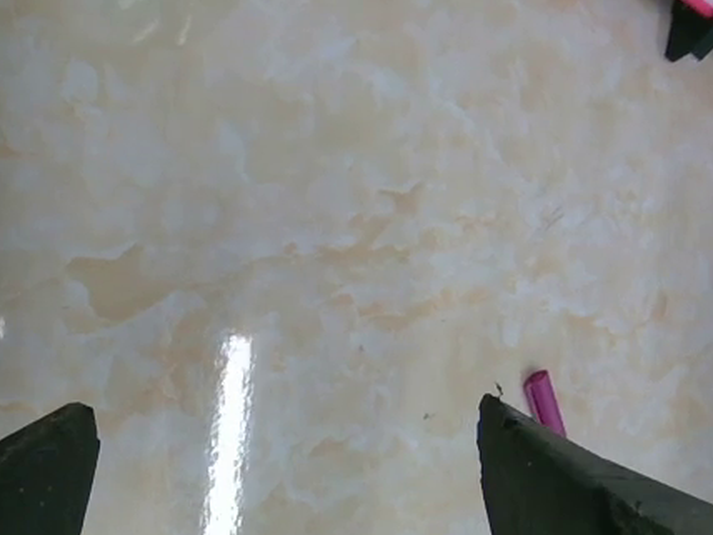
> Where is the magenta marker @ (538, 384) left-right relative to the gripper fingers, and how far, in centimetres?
That's 14.4 cm right.
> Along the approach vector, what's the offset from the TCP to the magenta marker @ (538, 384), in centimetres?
Close to 13.4 cm.
